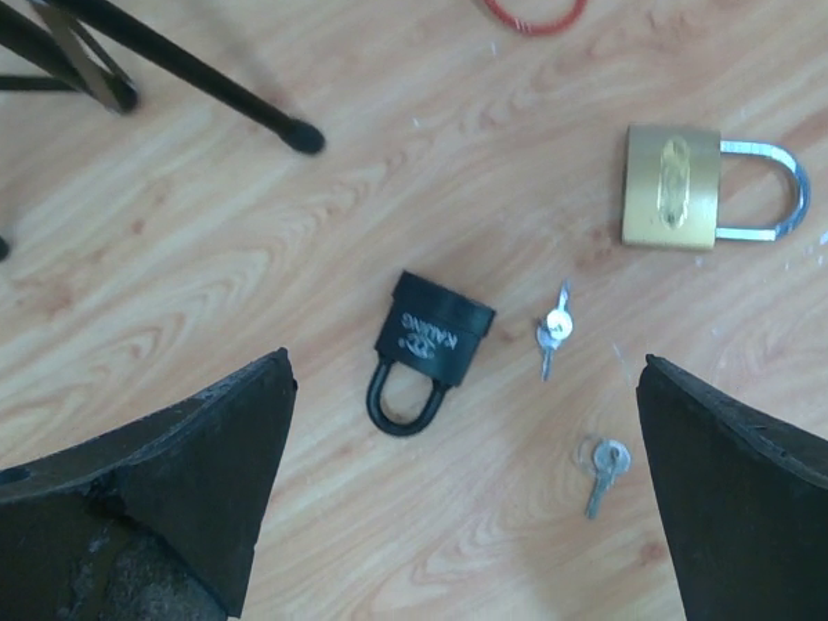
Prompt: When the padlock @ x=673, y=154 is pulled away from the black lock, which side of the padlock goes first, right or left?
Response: right

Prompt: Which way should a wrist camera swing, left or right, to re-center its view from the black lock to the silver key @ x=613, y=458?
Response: right

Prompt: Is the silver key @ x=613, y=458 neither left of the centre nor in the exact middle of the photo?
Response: yes

